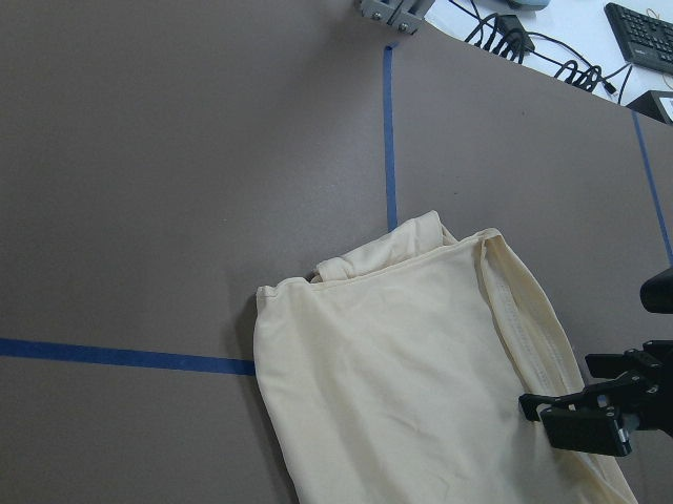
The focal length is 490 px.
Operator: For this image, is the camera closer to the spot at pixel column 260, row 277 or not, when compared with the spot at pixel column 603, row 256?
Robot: yep
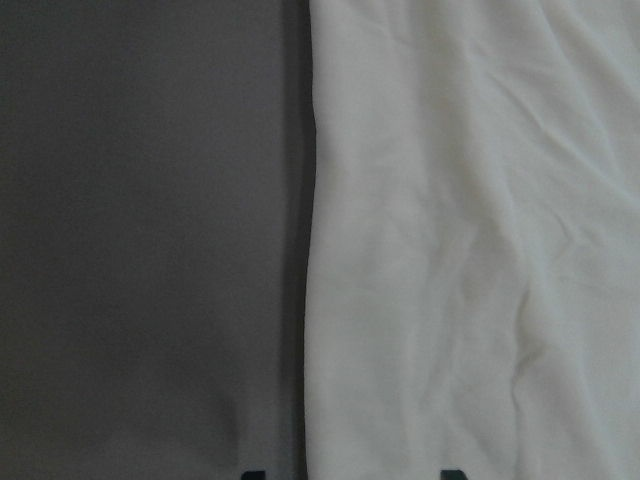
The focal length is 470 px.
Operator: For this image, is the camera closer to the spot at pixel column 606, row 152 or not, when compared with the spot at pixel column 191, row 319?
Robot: nope
